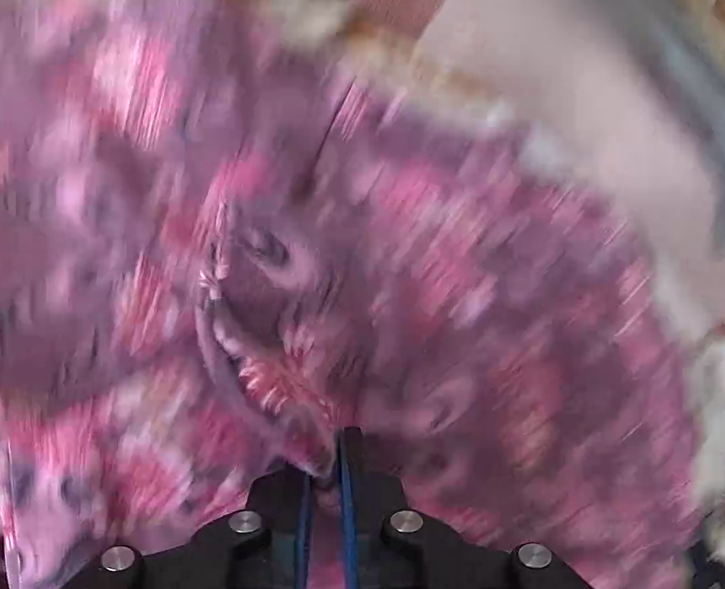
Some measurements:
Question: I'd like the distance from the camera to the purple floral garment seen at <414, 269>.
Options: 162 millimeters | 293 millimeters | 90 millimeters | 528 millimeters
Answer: 162 millimeters

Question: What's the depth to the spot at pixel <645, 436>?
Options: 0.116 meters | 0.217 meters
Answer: 0.217 meters

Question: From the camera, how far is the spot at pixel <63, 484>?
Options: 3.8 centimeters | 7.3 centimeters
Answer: 7.3 centimeters

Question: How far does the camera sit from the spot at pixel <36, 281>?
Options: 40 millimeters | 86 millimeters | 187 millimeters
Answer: 86 millimeters

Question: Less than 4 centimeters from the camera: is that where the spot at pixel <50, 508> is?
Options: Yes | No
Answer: No

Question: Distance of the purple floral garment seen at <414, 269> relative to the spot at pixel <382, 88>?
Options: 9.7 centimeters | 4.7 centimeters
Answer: 9.7 centimeters

